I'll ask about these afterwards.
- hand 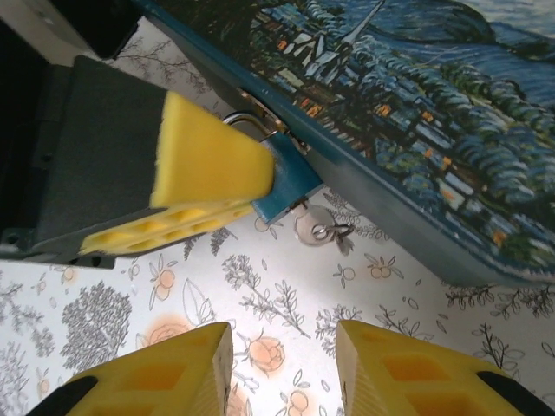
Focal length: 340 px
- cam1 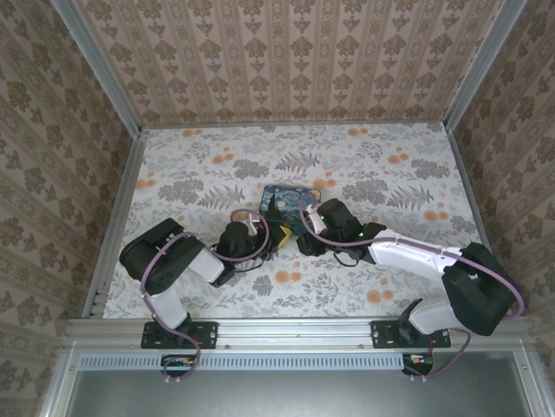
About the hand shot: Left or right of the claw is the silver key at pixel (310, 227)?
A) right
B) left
A

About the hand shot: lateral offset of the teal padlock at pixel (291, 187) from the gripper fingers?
0.3 cm to the right.

